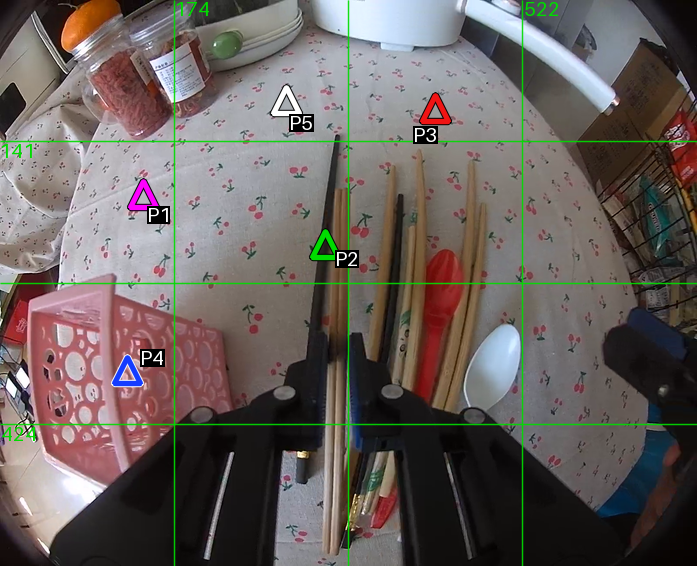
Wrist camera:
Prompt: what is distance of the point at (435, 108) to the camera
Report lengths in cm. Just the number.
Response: 21.0

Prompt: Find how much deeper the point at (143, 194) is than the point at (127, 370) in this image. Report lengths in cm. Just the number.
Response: 12.3

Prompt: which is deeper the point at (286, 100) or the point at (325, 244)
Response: point at (286, 100)

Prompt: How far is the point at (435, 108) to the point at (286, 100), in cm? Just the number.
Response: 14.2

